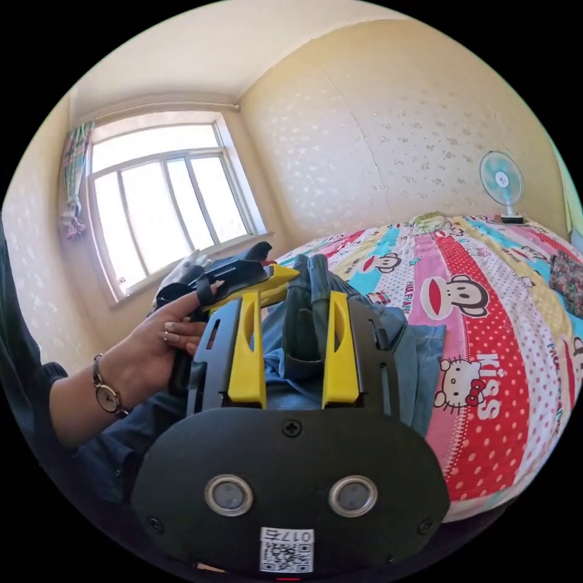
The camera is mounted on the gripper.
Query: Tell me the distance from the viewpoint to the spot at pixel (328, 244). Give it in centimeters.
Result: 139.6 centimeters
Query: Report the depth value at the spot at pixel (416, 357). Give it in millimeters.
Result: 186 millimeters
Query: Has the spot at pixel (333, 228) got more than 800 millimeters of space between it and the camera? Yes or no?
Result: yes
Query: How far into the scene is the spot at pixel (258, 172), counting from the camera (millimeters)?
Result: 1897 millimeters
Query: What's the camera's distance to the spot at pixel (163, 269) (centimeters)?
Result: 137.1 centimeters
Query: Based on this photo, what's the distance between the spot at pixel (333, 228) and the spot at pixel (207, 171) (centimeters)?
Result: 177.0 centimeters
